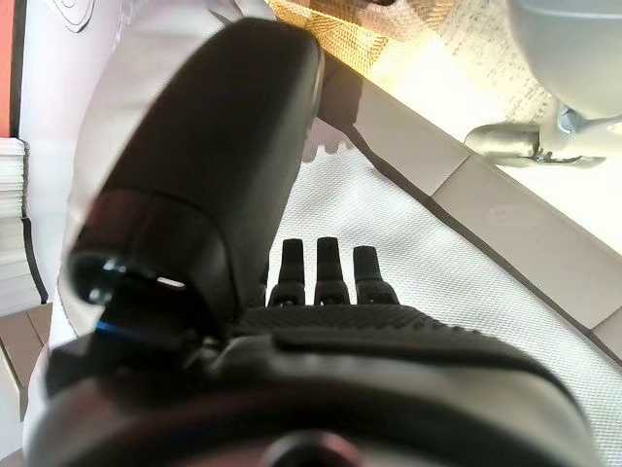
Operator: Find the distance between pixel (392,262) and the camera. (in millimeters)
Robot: 344 mm
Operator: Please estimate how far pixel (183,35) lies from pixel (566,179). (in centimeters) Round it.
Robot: 71 cm
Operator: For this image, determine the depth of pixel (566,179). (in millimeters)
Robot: 527 mm
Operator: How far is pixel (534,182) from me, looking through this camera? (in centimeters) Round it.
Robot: 55 cm
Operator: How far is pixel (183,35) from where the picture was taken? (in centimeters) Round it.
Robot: 48 cm
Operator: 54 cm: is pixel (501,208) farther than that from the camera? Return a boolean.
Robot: false
